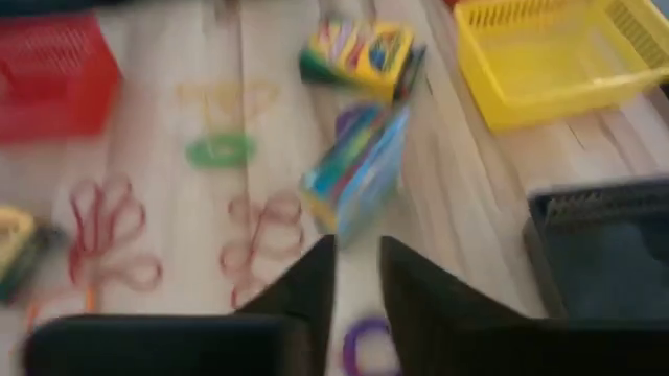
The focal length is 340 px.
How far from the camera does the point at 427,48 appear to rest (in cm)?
35.2

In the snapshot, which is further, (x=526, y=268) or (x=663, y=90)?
(x=663, y=90)

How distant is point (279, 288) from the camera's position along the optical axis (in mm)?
69

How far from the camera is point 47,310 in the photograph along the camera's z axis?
272 mm

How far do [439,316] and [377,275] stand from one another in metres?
0.205

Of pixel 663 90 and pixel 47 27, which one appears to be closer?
pixel 663 90

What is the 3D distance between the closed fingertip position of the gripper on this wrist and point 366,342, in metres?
0.162

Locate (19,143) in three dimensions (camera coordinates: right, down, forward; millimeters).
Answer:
(-320, -48, 343)

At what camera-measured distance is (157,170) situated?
318 millimetres

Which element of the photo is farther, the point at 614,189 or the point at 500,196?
the point at 500,196

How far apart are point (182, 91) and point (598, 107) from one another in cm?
40.0

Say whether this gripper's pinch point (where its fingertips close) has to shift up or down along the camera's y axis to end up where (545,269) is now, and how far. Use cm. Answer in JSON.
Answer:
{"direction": "down", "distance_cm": 3.4}

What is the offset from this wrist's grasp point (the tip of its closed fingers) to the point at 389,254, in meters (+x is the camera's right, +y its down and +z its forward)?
(0.005, -0.001, -0.017)

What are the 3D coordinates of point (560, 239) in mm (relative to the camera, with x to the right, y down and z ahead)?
(177, 38, 260)

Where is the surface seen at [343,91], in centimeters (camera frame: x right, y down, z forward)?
(1.1, -9.9, 33.7)

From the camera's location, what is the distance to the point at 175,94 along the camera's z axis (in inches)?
13.98

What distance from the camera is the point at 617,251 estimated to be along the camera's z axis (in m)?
0.253

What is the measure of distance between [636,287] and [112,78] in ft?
1.655

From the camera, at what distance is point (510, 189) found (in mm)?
282

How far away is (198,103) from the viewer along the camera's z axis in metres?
0.347

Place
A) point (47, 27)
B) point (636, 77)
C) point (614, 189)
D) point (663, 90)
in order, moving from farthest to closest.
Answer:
point (47, 27), point (663, 90), point (636, 77), point (614, 189)

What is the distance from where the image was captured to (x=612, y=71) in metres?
0.312

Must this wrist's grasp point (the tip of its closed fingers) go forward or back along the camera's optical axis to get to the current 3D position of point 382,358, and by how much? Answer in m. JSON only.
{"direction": "forward", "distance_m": 0.128}

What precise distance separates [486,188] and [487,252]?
0.055 metres

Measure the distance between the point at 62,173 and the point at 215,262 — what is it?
19.0cm

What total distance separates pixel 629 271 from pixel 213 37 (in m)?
0.448

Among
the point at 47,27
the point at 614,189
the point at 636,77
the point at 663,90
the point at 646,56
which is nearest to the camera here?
the point at 614,189
